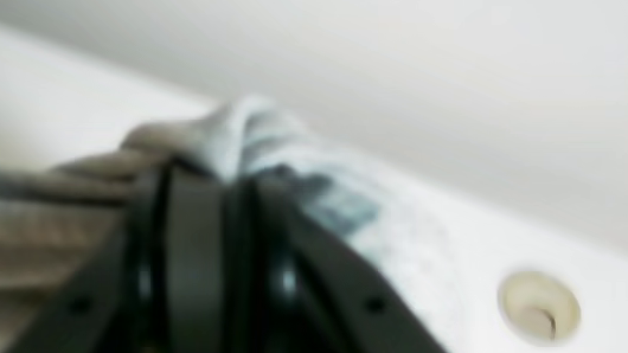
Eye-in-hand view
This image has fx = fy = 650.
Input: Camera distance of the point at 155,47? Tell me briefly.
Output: From the viewpoint of this photo, the point at 155,47 is 610 mm away.
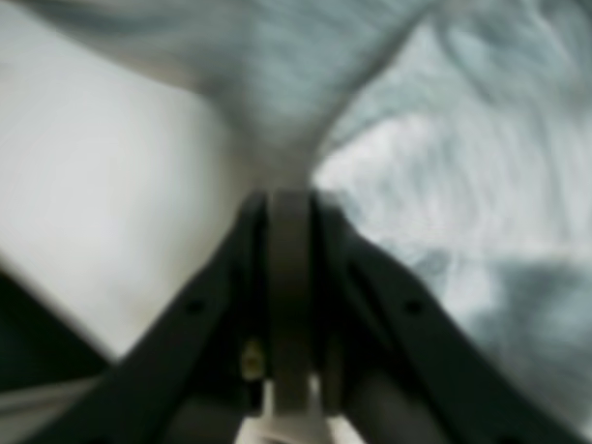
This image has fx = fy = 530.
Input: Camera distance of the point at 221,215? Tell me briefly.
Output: From the viewpoint of this photo, the point at 221,215 is 224 mm away.
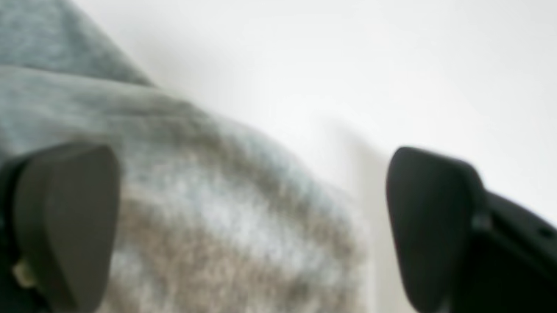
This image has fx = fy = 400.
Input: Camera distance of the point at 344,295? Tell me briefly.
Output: From the viewpoint of this photo, the point at 344,295 is 138 mm away.
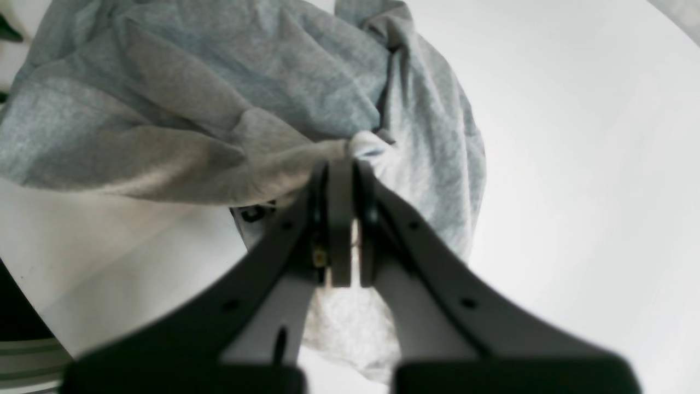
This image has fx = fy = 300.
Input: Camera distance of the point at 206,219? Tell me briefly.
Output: From the viewpoint of this photo, the point at 206,219 is 295 mm away.
